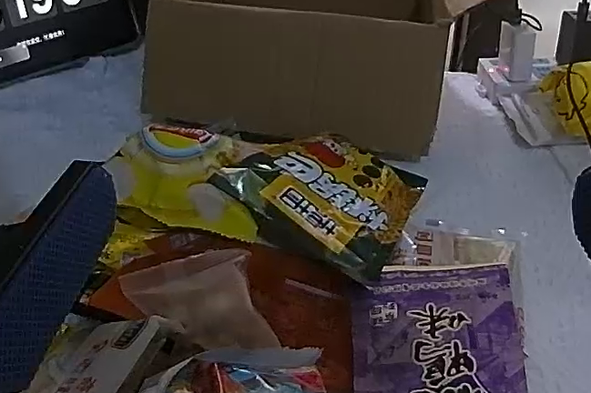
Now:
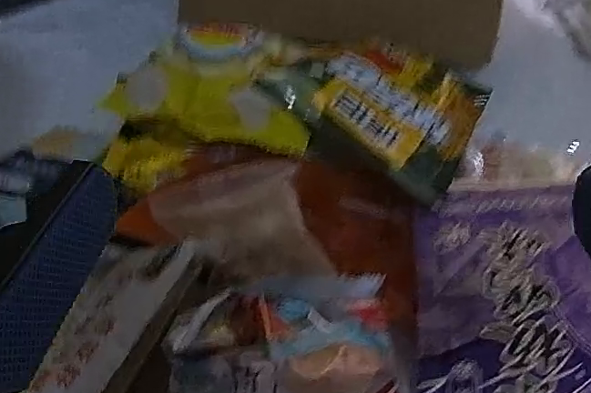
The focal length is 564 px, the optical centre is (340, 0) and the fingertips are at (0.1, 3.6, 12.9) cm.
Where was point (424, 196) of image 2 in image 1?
[361, 278]
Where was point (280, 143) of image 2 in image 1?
[233, 232]
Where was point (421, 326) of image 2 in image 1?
[357, 389]
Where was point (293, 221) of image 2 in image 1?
[244, 301]
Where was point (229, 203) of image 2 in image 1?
[188, 284]
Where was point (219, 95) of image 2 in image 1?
[180, 192]
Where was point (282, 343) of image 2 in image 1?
out of view
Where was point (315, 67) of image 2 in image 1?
[264, 164]
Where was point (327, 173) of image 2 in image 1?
[274, 258]
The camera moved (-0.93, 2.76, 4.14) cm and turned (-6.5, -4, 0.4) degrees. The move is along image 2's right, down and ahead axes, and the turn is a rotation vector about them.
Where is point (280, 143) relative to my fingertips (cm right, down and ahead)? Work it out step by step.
Match in image 1: (233, 232)
Lens distortion: too large to triangulate
Estimated depth ≈ 28.5 cm
Right of the camera ≈ -3.1 cm
Down from the camera ≈ 7.4 cm
Offset = (right, down, depth) - fingertips = (-3.1, 7.4, 28.5) - (0.1, 3.6, 12.9) = (-3.2, 3.8, 15.6) cm
If I closed now, would that point be between the fingertips? no
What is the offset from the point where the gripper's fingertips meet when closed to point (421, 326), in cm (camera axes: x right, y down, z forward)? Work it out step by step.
Match in image 1: (357, 389)
Lens distortion: too large to triangulate
Estimated depth ≈ 22.7 cm
Right of the camera ≈ 3.7 cm
Down from the camera ≈ 15.0 cm
Offset = (right, down, depth) - fingertips = (3.7, 15.0, 22.7) - (0.1, 3.6, 12.9) = (3.6, 11.4, 9.8) cm
If I closed now, would that point be between the fingertips? no
